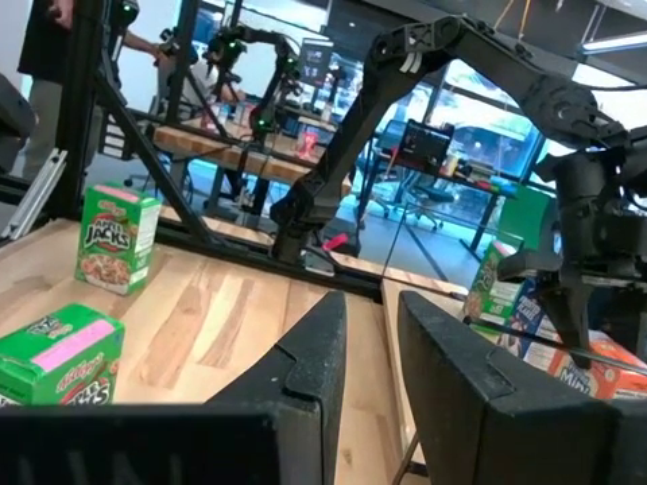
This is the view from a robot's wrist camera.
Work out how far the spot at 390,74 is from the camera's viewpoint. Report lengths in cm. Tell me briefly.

Close to 58.7 cm.

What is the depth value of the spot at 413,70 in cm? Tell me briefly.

58.0 cm or so.

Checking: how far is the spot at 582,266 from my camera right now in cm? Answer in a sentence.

The depth is 38.9 cm.

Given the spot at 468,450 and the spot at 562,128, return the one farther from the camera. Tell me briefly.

the spot at 562,128

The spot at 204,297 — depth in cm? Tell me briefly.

Estimated at 60.6 cm.

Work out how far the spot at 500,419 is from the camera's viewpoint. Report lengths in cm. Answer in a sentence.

I'd estimate 5.6 cm.

